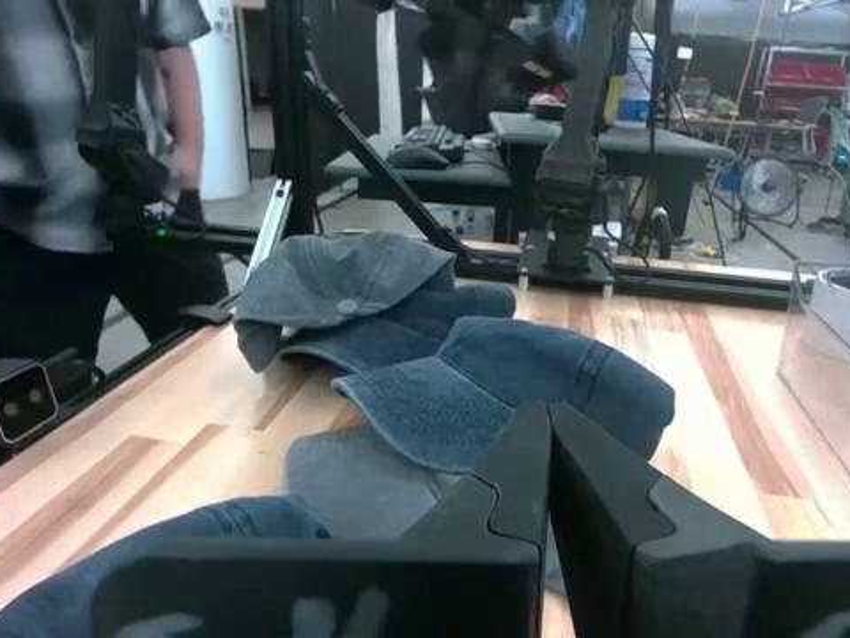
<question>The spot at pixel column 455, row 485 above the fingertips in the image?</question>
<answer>No.</answer>
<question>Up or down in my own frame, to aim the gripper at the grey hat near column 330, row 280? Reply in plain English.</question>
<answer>Move down.</answer>
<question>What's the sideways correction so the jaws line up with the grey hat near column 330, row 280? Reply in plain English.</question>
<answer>Just about 0.153m left.</answer>
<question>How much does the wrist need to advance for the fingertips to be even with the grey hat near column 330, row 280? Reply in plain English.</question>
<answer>The grey hat near column 330, row 280 is 0.395m ahead.</answer>
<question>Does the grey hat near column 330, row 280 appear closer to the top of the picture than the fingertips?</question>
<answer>Yes.</answer>
